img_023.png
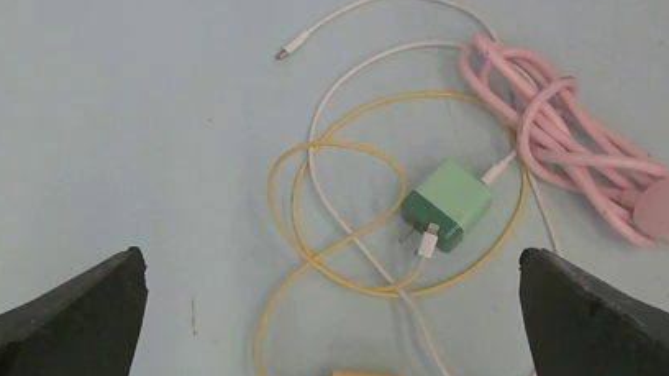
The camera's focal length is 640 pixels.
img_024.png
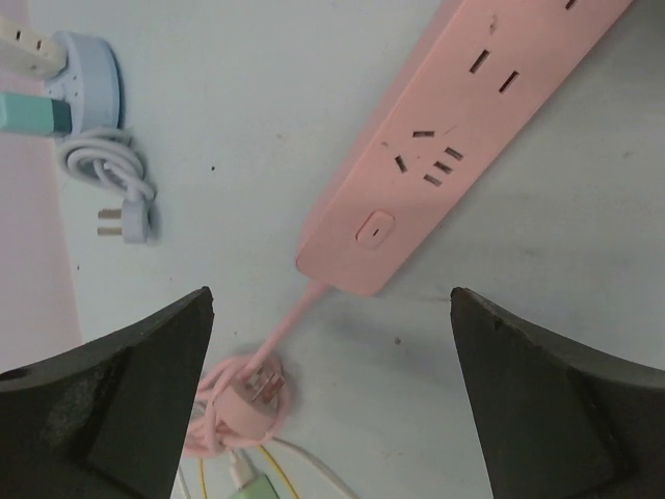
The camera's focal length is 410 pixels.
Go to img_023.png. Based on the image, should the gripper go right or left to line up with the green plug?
right
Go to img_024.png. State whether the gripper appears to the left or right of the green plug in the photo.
right
